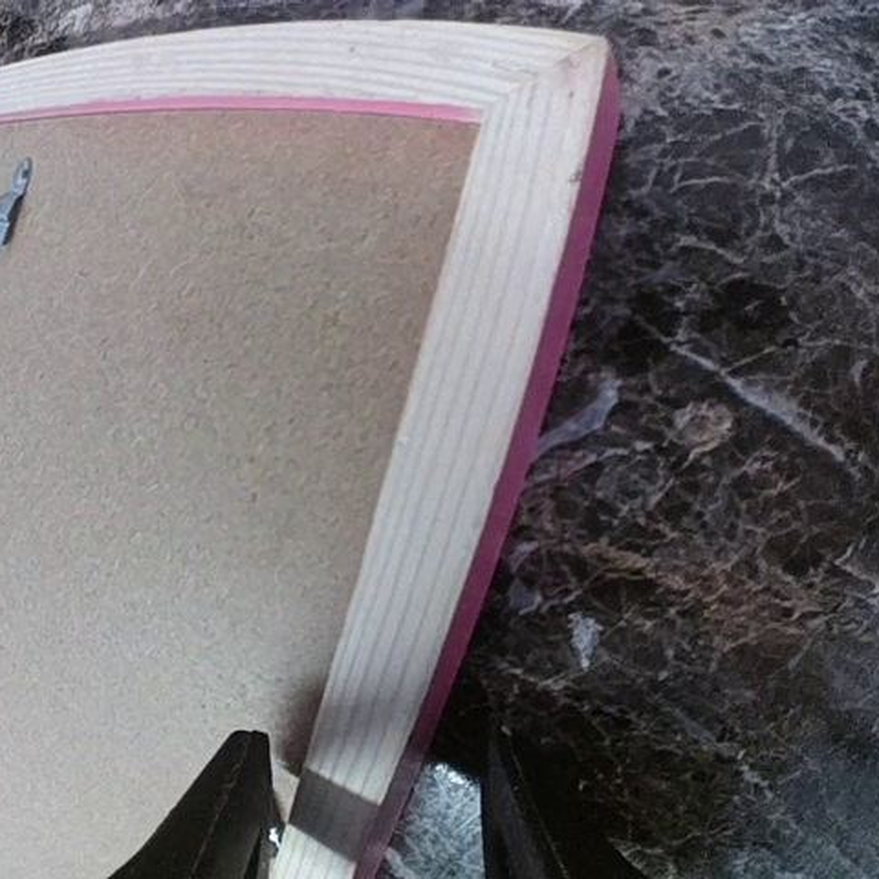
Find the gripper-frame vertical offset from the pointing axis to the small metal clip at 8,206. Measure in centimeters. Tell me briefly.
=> Shift 8.3 cm up.
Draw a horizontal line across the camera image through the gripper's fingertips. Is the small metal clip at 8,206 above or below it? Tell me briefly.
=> The small metal clip at 8,206 appears above the gripper's fingertips in the camera image.
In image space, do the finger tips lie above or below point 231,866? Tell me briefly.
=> In the camera image, the finger tips are above point 231,866.
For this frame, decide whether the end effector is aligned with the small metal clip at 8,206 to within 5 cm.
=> no
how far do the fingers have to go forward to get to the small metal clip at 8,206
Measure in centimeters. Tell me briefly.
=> Roughly 8.8 cm ahead of the tips.
